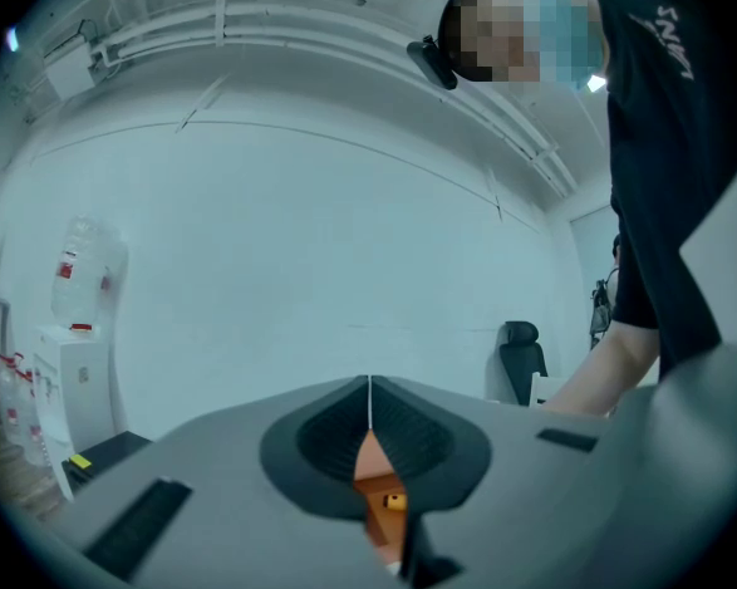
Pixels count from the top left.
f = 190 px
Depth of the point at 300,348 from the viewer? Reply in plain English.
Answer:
The distance from the camera to the point at 300,348 is 733 millimeters.
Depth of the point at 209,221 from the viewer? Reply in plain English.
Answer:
The distance from the camera to the point at 209,221 is 658 millimeters.
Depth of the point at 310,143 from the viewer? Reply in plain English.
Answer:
The distance from the camera to the point at 310,143 is 876 millimeters.
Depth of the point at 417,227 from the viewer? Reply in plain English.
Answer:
The distance from the camera to the point at 417,227 is 1021 millimeters.
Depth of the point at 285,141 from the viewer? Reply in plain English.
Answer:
The distance from the camera to the point at 285,141 is 827 millimeters.
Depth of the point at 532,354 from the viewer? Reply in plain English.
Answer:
The distance from the camera to the point at 532,354 is 1048 millimeters.
